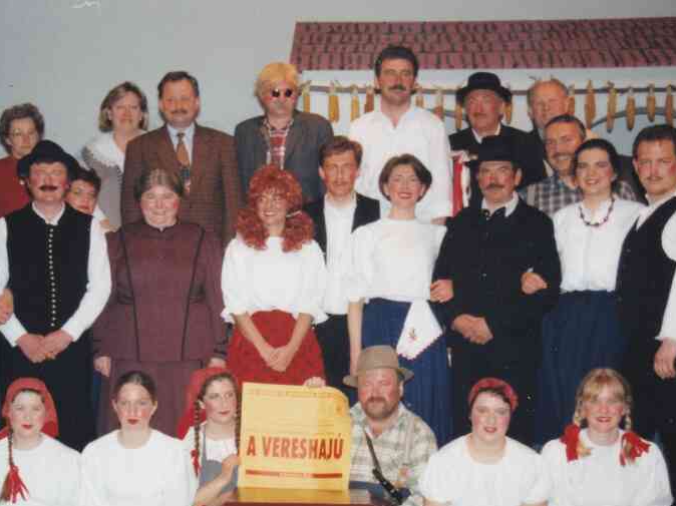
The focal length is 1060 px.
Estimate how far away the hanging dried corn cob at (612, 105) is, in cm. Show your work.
Edges: (614, 85), (609, 132)
True size ≈ 30.5 cm
Size in pixels = √((614 - 609)² + (132 - 85)²) = 47 px
Depth = focal length · true size / size in pixels = 1060 · 30.5 / 47 = 687.9 cm
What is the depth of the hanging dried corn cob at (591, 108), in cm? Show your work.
Edges: (591, 84), (590, 128)
True size ≈ 28.9 cm
Size in pixels = √((591 - 590)² + (128 - 84)²) = 44 px
Depth = focal length · true size / size in pixels = 1060 · 28.9 / 44 = 696.2 cm
